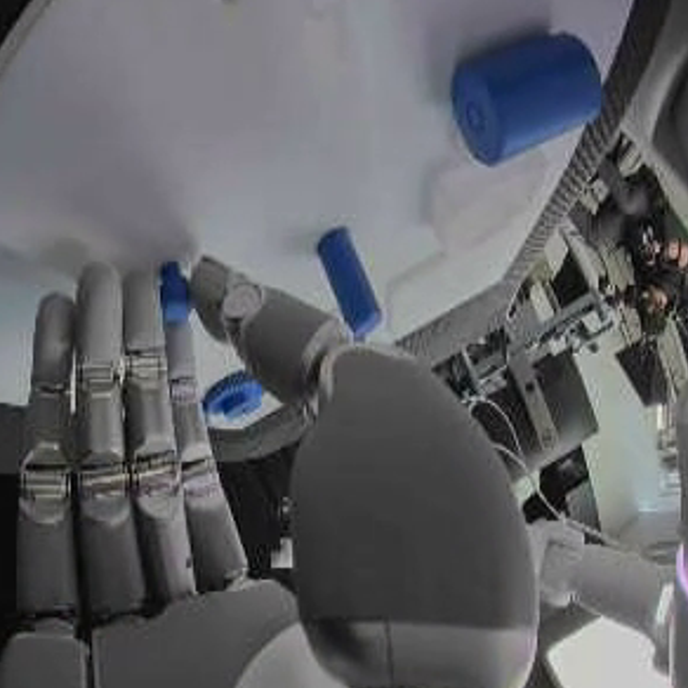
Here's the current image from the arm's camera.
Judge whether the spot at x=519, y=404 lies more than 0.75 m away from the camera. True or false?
true
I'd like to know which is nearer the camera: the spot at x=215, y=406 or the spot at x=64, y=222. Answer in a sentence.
Comparing the spot at x=215, y=406 with the spot at x=64, y=222, the nearer to the camera is the spot at x=64, y=222.
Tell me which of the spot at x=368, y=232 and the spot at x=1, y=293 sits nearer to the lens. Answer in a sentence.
Measured from the camera, the closer of the spot at x=368, y=232 and the spot at x=1, y=293 is the spot at x=1, y=293.
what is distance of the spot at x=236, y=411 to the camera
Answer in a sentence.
The camera is separated from the spot at x=236, y=411 by 0.265 m.
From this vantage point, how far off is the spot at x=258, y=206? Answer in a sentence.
From the lens, the spot at x=258, y=206 is about 0.114 m away.
